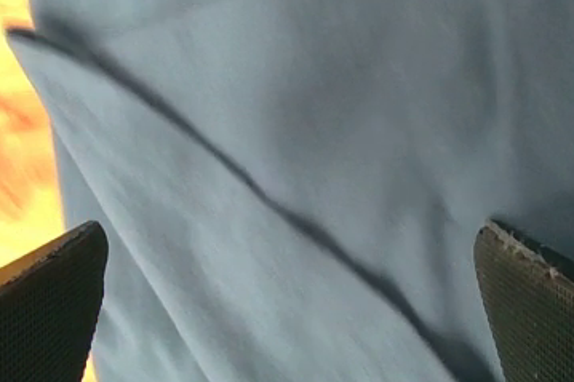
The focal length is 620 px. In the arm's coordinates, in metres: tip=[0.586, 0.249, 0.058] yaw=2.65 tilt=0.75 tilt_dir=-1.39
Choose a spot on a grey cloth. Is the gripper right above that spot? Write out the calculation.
Grey cloth: pixel (309, 61)
Spot straight below the gripper: (349, 197)
Error right in the image ~ -0.012 m
Error up in the image ~ 0.038 m
Image right, in the arm's axes = (cos(yaw), sin(yaw)) = (cos(2.65), sin(2.65)) = (-0.882, 0.472)
Image up, in the arm's axes = (-sin(yaw), cos(yaw)) = (-0.472, -0.882)
Move = error right * image right + error up * image up = -0.012 * (-0.882, 0.472) + 0.038 * (-0.472, -0.882) = (-0.007, -0.039) m
Goal = tip + move = (0.586, 0.249) + (-0.007, -0.039) = (0.579, 0.210) m
Length of the move = sqrt((-0.007)**2 + (-0.039)**2) = 0.040 m
Lined up (within 0.02 m)? 0.040 >= 0.02, so no
